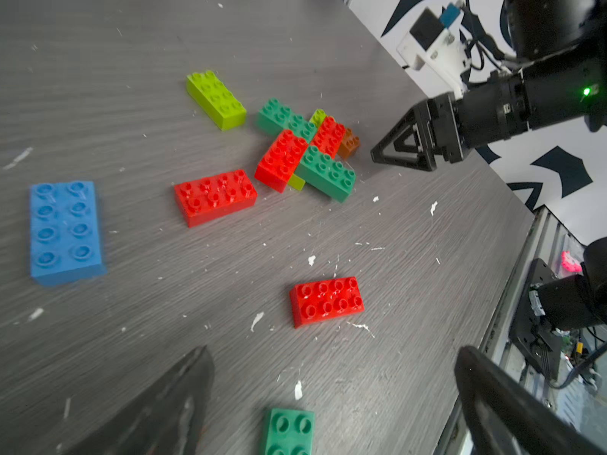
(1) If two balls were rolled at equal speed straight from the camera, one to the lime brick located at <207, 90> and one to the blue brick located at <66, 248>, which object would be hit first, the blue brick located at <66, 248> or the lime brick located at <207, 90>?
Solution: the blue brick
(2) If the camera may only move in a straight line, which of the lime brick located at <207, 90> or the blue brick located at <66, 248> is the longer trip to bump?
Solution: the lime brick
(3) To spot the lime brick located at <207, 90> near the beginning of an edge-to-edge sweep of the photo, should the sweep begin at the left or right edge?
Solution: left
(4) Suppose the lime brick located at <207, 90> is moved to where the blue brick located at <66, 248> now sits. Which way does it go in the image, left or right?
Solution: left
